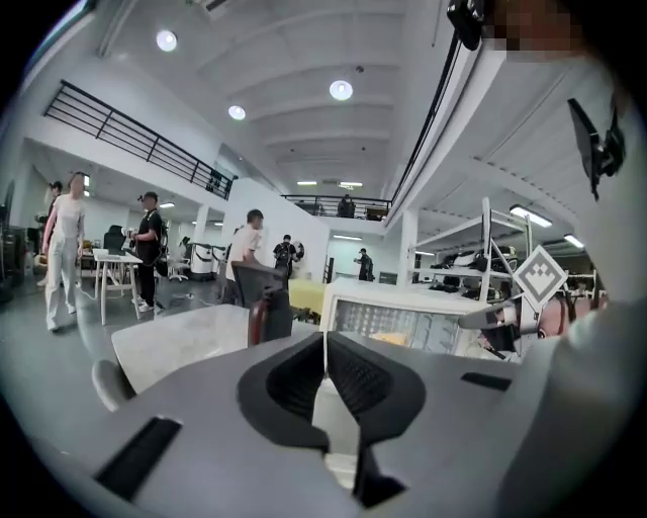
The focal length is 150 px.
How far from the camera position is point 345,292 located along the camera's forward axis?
0.317 m

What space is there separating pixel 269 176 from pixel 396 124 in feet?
17.484

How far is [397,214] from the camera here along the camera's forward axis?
11.281 feet

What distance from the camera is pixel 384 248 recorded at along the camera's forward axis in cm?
552.0

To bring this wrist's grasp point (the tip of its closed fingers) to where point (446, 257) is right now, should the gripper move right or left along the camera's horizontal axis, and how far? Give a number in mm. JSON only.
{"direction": "right", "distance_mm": 1529}

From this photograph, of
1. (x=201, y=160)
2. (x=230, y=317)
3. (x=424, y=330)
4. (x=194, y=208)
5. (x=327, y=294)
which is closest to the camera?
(x=327, y=294)

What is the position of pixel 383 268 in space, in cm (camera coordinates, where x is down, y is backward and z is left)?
(39.6, -545.7, -224.6)

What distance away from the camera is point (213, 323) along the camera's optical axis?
53.0 centimetres

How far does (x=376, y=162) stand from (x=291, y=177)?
4.151 m

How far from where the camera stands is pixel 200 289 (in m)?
3.050

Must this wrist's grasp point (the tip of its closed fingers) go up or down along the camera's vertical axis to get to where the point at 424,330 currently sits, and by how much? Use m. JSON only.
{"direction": "down", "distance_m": 0.199}

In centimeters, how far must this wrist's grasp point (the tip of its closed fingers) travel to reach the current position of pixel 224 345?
50.6

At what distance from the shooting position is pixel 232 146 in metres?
4.107

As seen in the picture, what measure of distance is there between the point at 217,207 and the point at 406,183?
5.394 m

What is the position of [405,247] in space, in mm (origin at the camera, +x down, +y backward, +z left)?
(-206, -2731, -1590)

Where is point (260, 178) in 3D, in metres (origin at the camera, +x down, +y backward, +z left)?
(-3.573, -6.124, 2.828)

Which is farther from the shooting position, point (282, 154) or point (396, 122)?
point (282, 154)

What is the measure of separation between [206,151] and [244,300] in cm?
541.0

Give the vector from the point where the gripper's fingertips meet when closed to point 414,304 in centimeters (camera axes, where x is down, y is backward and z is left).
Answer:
(4.3, -17.5, -18.4)

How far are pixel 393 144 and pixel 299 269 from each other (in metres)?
5.272

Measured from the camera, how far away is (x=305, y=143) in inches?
197.88

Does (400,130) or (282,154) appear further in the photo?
(282,154)

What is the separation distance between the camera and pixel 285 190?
7317mm

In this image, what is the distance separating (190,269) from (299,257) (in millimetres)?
3041

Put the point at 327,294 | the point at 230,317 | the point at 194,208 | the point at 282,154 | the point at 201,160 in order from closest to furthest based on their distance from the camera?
the point at 327,294 → the point at 230,317 → the point at 201,160 → the point at 194,208 → the point at 282,154

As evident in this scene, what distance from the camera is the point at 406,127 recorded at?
334.5 cm

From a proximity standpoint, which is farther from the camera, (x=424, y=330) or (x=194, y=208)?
(x=194, y=208)
